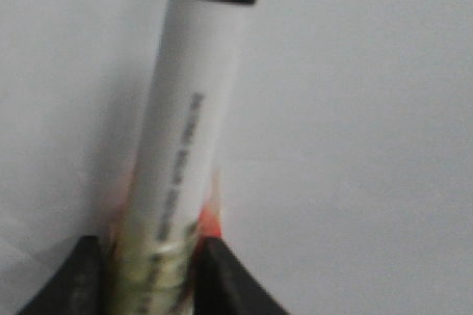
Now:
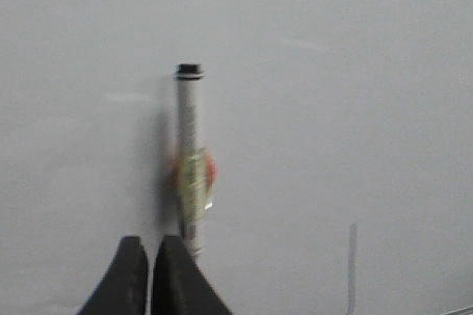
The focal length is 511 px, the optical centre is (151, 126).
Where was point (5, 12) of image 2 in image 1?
out of view
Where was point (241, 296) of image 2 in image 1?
out of view
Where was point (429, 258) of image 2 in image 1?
out of view
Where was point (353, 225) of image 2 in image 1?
out of view
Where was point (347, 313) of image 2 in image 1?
out of view
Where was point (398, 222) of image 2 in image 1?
out of view
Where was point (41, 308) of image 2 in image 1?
out of view
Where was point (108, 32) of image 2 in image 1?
out of view
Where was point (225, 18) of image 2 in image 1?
out of view
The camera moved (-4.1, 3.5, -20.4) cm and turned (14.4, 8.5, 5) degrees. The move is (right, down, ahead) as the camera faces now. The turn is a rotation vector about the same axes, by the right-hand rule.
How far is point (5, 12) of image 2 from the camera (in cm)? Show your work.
In image 1: out of view, so can't triangulate
Estimated depth ≈ 25.8 cm
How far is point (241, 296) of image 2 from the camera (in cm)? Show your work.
In image 1: out of view, so can't triangulate
Estimated depth ≈ 35.3 cm
